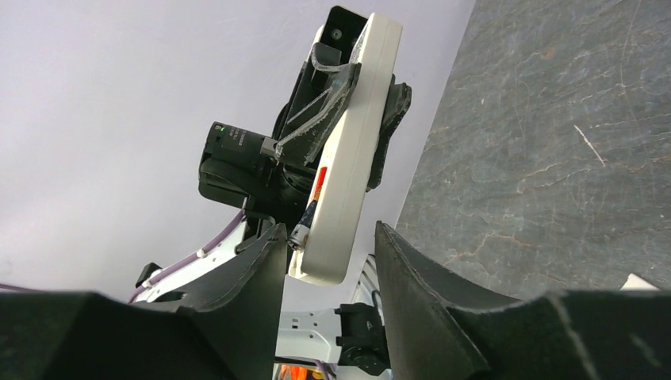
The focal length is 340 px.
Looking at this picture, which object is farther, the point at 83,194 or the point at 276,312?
the point at 83,194

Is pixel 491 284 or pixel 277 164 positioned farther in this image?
pixel 491 284

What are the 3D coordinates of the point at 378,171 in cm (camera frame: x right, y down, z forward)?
(2.6, -1.1, 20.6)

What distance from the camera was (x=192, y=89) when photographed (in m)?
0.686

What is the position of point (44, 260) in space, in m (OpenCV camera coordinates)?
(-0.594, 0.144, 0.688)

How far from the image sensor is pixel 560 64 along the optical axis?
17.64 inches

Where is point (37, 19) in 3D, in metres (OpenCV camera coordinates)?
(-0.535, -0.306, 0.610)

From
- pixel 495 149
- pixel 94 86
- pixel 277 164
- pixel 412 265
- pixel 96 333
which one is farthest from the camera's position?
pixel 94 86

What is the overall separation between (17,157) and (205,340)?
0.835 metres

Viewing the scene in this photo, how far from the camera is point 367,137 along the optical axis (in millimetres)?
163

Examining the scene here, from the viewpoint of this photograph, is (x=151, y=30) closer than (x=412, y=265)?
No

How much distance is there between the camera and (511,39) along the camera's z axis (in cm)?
55.9

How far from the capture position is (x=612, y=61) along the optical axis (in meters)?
0.381

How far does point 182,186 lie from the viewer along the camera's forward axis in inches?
28.19

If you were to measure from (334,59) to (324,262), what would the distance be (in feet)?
0.520

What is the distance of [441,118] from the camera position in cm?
70.1

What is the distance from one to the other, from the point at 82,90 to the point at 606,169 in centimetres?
83.4

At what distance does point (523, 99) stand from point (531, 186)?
5.61 inches

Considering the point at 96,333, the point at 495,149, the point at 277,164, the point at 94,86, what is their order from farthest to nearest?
the point at 94,86 > the point at 495,149 > the point at 277,164 > the point at 96,333

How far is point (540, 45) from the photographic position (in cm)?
49.3

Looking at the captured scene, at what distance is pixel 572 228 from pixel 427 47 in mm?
544

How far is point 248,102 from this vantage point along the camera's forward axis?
0.714m

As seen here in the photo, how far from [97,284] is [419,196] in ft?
2.300
